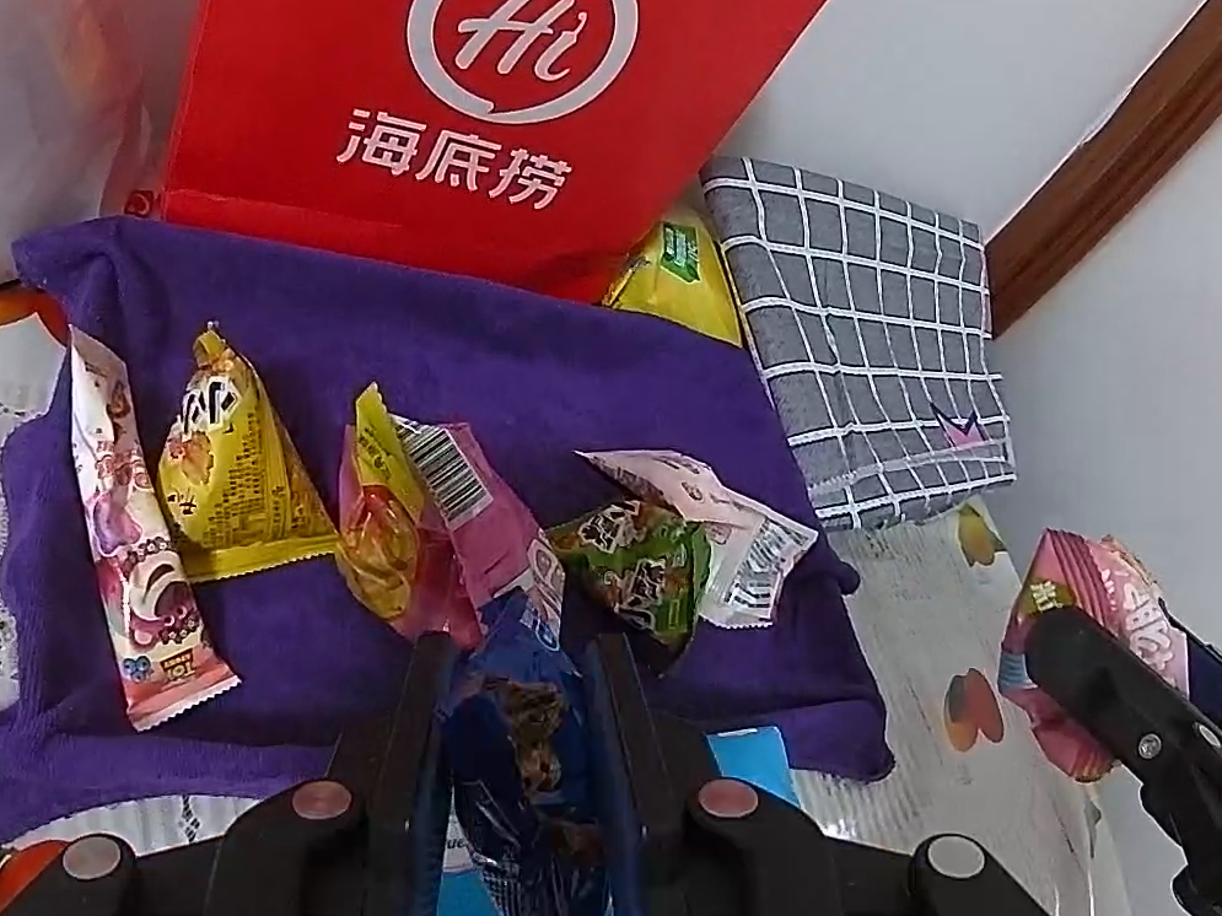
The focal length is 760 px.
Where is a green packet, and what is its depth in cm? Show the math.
Pixel: (644, 570)
Edge pixels: (605, 608), (661, 506)
Span in pixels = sqrt((661 - 605)^2 + (608 - 506)^2) = 116 px
True span: about 4.5 cm
Distance = focal length * true span / span in pixels = 760 * 4.5 / 116 = 29.5 cm
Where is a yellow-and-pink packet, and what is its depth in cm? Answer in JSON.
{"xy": [410, 533], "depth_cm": 22.5}
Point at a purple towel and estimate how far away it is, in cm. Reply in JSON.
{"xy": [312, 717], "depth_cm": 22.9}
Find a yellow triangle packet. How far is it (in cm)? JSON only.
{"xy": [232, 472], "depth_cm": 22.0}
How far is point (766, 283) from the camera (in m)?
0.401
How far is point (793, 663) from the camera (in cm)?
31.9
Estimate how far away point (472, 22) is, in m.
0.232
